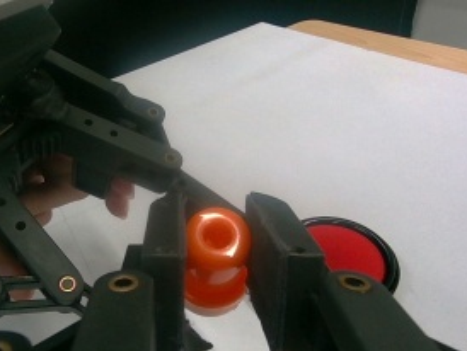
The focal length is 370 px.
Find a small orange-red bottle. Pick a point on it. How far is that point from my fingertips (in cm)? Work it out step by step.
Where the fingertips would meet: at (212, 225), depth ~ 11.2 cm
Small orange-red bottle: at (217, 230), depth ~ 9.9 cm
Forward = object depth - fingertip depth = 9.9 - 11.2 = -1.3 cm
Right of the fingertips ~ 0.0 cm
Down from the fingertips ~ 0.1 cm
Total distance = sqrt(forward**2 + right**2 + down**2) = sqrt((-1.3)**2 + 0.0**2 + 0.1**2) = 1.3 cm
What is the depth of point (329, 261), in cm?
20.5
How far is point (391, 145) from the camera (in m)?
0.292
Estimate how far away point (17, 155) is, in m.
0.130
